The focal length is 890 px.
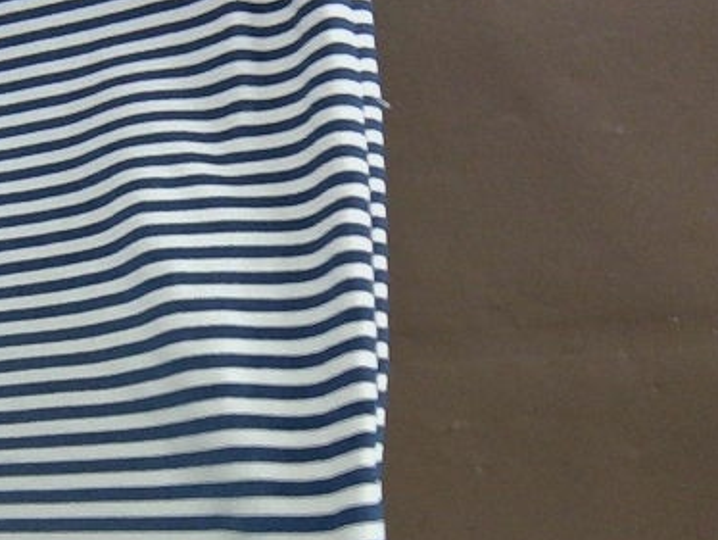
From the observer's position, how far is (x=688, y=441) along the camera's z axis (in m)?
0.247

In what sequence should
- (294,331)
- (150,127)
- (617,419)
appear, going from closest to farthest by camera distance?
(294,331)
(150,127)
(617,419)

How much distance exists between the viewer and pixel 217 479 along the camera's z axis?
0.183 m

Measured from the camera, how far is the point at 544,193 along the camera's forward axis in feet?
0.798

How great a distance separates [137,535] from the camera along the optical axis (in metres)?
0.186

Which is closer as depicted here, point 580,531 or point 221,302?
point 221,302

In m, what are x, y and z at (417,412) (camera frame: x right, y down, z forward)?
(0.016, 0.040, 0.253)

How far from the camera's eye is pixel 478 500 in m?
0.254

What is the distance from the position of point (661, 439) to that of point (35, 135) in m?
0.187

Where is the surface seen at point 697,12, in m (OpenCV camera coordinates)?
(0.084, -0.064, 0.234)

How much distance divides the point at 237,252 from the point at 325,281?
2.3cm

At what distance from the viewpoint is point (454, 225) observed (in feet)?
0.808

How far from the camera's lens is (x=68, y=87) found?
23.5 cm

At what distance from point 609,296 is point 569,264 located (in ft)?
0.045

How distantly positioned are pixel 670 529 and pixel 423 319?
0.291ft

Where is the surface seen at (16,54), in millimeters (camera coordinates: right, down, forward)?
(-95, -60, 242)

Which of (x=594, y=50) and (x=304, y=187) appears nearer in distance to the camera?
(x=304, y=187)

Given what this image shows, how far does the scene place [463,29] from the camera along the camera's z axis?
9.34 inches

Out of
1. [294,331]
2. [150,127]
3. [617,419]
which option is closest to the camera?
[294,331]

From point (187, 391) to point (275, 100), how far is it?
0.248 feet

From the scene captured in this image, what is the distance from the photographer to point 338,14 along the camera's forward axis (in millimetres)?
216

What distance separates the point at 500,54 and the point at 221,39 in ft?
0.237

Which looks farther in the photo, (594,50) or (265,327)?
(594,50)
